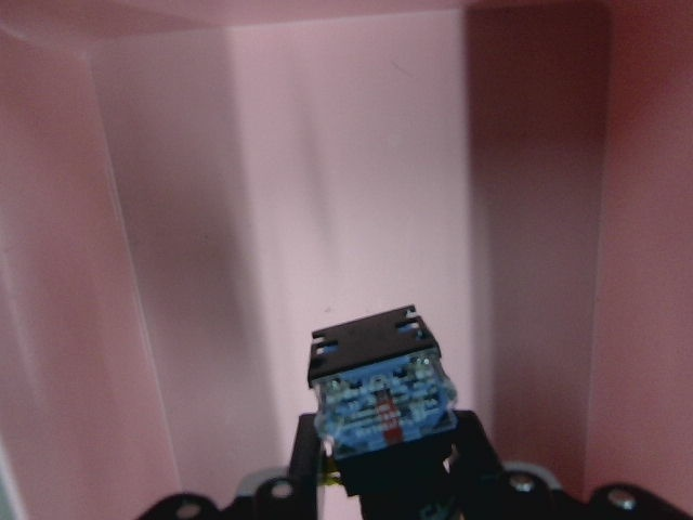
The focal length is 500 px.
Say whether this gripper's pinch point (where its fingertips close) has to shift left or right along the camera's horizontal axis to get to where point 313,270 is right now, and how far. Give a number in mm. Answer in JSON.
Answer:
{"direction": "left", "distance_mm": 28}

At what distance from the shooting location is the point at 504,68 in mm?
210

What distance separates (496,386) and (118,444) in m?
0.174

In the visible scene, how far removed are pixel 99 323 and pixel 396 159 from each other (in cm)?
13.8

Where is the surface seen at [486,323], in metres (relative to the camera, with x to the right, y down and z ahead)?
(0.067, 0.029, 0.241)

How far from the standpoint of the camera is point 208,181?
0.708 ft

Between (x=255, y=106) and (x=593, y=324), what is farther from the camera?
(x=593, y=324)

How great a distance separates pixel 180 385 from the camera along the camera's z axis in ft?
0.788

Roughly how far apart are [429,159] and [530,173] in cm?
4.6

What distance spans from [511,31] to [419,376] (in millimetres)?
156

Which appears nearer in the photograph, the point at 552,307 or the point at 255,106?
the point at 255,106

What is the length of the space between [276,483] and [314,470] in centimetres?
1.3

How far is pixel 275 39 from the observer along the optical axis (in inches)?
7.97

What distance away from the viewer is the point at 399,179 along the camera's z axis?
22.1 centimetres

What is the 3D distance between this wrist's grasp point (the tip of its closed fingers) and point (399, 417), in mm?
44

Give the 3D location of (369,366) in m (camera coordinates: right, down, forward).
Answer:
(0.005, 0.025, 0.122)

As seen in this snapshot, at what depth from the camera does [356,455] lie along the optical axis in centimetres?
12.4

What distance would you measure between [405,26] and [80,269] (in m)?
0.158

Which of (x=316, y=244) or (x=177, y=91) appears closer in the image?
(x=177, y=91)

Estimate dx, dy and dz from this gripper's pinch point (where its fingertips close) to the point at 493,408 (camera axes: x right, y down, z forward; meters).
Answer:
(0.061, 0.017, 0.094)

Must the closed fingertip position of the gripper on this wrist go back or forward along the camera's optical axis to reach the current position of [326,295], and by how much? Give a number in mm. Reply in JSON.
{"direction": "forward", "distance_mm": 72}

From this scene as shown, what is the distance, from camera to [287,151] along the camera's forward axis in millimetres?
215

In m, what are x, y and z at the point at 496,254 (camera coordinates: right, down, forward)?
(0.068, -0.004, 0.232)

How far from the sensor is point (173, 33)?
0.198 metres

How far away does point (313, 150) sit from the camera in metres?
0.216
